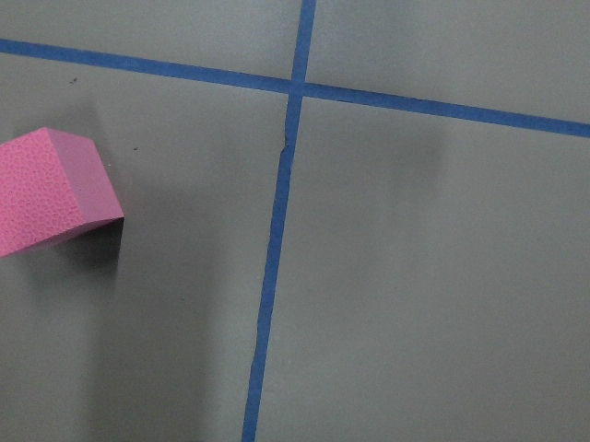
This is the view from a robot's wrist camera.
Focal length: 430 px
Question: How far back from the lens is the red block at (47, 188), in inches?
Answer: I'd estimate 9.8 inches.

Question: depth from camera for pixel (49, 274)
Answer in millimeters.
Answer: Pixel (49, 274) sits about 310 millimeters away.

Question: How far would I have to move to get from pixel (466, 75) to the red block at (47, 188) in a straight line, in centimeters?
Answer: About 29.2 centimeters, straight-line.

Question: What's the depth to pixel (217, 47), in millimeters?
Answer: Maybe 306 millimeters.

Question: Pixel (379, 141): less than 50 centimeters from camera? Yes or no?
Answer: Yes.

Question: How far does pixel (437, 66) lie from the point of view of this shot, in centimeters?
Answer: Roughly 31.2 centimeters.

